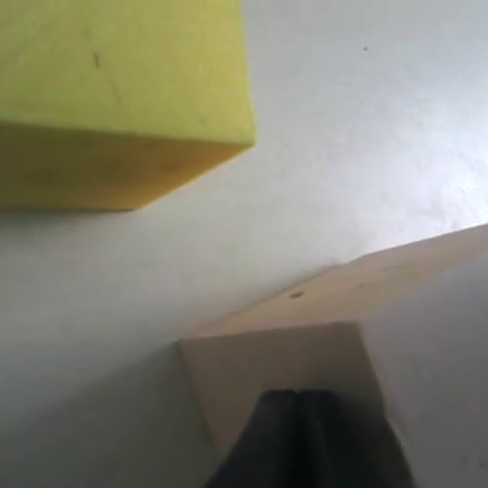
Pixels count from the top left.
[request] Find how much the bright yellow cube at pixel (38,103) is above or below the end effector axis, per the wrist camera. Reply in plain English.
[reply] A correction of 2.5 in up.
[request] With depth held fixed, what translation aligns the gripper with the largest cube at pixel (476,338)? Reply in plain English.
[reply] Approximately 1.4 in to the right and 0.6 in up.
[request] Does aligning the hand with the bright yellow cube at pixel (38,103) involve moving right? Reply YES or NO.
[reply] NO
[request] Along the approach direction, how far must the gripper still advance to reach the largest cube at pixel (476,338)? Reply in plain English.
[reply] Something like 0.5 in.
